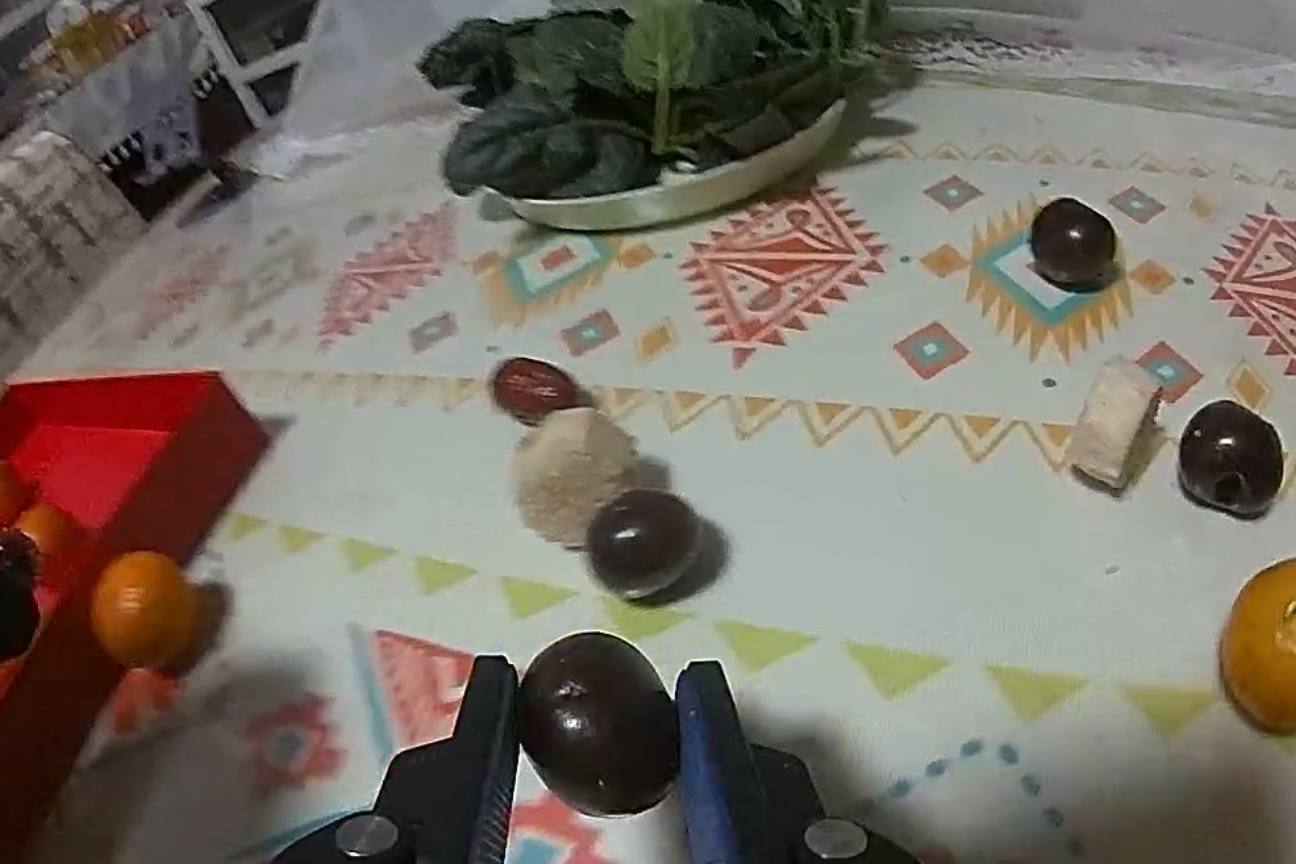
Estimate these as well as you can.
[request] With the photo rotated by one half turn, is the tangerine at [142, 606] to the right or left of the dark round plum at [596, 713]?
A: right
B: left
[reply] A
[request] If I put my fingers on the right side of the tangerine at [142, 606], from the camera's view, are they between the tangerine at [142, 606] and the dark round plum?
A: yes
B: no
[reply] A
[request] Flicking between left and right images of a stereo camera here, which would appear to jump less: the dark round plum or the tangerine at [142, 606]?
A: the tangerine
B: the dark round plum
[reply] A
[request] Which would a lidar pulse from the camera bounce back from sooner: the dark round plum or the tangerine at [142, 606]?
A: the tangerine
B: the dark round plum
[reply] B
